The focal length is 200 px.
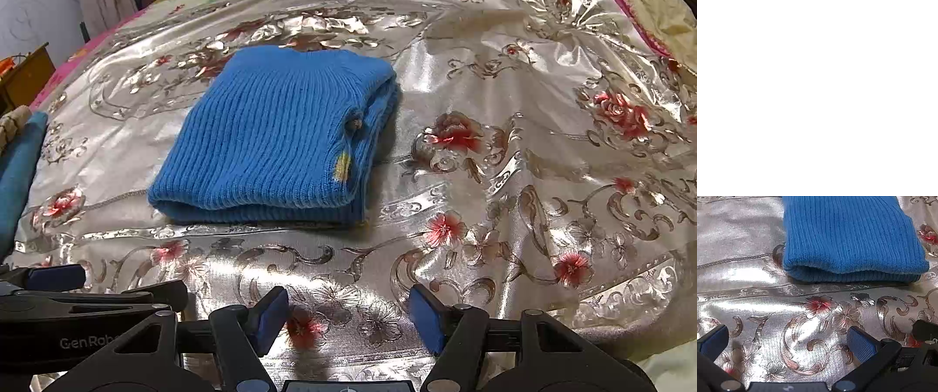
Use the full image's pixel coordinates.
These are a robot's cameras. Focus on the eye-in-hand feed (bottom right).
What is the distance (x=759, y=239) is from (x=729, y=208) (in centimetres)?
9.8

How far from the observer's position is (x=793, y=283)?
0.638ft

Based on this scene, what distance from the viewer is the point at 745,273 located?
0.648 ft

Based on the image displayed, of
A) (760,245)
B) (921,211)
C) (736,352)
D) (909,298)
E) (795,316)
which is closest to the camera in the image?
(736,352)

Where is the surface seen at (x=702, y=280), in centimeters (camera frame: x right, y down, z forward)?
(-12.4, -1.3, 18.6)

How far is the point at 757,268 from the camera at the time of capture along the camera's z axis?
0.668 ft

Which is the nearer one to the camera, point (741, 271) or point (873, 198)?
point (741, 271)

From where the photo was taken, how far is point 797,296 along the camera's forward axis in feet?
0.60

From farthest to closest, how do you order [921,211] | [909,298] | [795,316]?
[921,211] > [909,298] > [795,316]

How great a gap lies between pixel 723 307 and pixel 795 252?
8.6 cm

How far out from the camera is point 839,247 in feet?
0.64

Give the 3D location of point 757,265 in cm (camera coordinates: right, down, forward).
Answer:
(-6.5, -3.0, 20.5)

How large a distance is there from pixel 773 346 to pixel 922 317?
149 mm

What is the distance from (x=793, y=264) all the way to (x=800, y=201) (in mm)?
89

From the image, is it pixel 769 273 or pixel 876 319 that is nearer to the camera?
pixel 876 319

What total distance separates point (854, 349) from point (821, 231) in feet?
0.40

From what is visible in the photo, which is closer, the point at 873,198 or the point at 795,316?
the point at 795,316

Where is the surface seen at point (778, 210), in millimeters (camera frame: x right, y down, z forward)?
(-56, -124, 268)

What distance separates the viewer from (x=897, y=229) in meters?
0.20

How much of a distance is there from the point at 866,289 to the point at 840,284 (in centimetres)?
2.8

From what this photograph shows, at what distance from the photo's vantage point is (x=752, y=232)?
23.7cm

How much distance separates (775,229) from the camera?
244 millimetres

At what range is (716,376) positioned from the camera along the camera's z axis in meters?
0.06
